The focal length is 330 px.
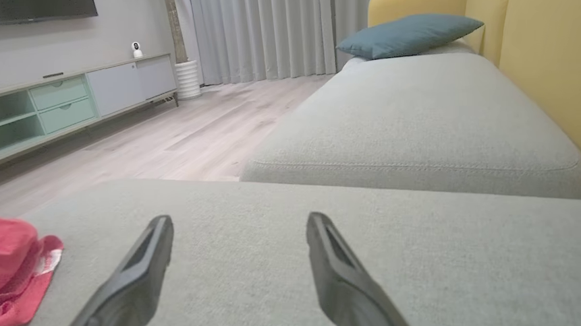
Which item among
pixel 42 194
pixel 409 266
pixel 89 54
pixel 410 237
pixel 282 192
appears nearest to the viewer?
pixel 409 266

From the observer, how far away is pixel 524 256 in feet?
0.856

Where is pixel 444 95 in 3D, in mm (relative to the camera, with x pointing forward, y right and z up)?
(795, 327, 143)

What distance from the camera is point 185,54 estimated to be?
139.68 inches

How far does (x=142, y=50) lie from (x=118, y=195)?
3.229 metres

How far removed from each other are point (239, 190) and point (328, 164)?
20.6cm

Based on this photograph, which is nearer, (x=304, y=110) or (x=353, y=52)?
(x=304, y=110)

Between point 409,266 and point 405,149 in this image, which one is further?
point 405,149

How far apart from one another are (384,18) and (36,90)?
8.061 ft

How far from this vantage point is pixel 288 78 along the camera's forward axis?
394.0 centimetres

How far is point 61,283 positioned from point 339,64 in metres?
3.734

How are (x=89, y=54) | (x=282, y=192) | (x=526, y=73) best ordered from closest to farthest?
(x=282, y=192) < (x=526, y=73) < (x=89, y=54)

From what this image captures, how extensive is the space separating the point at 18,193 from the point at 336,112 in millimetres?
1717

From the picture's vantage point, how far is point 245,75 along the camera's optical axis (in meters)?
4.105

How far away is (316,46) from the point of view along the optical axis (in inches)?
147.47

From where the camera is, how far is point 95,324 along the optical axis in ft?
0.194

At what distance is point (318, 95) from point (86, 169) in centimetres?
146.8

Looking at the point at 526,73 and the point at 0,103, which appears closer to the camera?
the point at 526,73

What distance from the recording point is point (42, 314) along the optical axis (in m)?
0.236

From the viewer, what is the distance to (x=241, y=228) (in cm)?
33.1

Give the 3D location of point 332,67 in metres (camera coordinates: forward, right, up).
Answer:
(3.782, 0.424, 1.006)

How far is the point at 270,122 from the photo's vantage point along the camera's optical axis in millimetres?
2200

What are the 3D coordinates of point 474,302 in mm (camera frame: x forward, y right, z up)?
(221, 116, -89)
